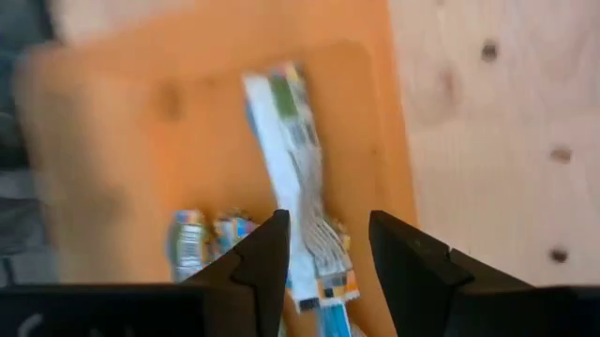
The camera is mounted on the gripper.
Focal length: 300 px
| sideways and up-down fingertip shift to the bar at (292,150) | Left by 15 millimeters and up by 10 millimeters. |
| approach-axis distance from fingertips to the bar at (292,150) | 56 millimeters. |
